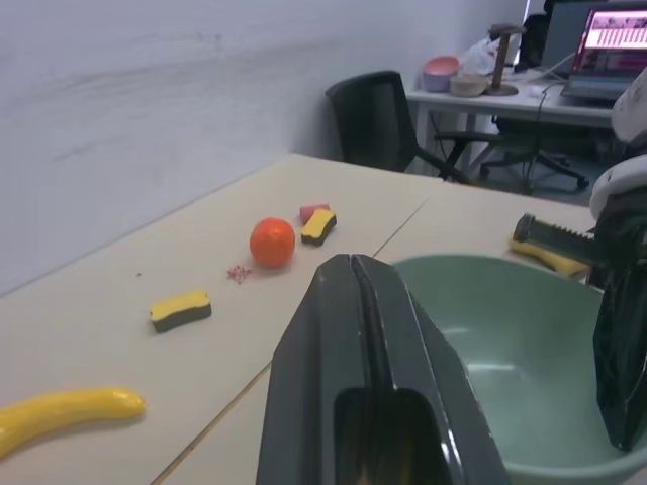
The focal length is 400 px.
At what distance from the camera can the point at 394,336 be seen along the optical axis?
6.5 cm

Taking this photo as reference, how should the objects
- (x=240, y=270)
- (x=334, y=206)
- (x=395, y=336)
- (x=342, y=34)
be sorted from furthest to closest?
1. (x=342, y=34)
2. (x=334, y=206)
3. (x=240, y=270)
4. (x=395, y=336)

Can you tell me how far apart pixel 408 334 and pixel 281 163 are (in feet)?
3.009

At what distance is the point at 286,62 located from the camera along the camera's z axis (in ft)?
2.761

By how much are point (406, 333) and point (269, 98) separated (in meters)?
0.833

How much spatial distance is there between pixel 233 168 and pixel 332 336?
0.768m

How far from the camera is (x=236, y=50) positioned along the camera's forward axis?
74.3 cm

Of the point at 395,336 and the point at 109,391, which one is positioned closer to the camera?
the point at 395,336

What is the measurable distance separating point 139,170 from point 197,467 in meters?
0.480

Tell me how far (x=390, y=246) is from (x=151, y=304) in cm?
34.2

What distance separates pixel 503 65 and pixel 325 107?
68.7 cm

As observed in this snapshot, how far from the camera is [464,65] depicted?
134.4 centimetres

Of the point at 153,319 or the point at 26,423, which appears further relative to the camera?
the point at 153,319

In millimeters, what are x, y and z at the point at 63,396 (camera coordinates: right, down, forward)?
(-229, 135, 347)

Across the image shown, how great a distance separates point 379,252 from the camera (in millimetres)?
586

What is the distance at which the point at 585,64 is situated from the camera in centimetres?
117.1

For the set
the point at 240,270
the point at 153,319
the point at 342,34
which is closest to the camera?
the point at 153,319

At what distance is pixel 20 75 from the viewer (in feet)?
1.588

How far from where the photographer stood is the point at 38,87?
502 millimetres

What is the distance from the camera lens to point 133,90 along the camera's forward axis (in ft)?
1.963

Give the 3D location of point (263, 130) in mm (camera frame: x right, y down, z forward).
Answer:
(-126, -238, 836)

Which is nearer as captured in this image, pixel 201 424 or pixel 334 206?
pixel 201 424

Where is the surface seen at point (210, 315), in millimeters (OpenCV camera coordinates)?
(-132, 84, 468)
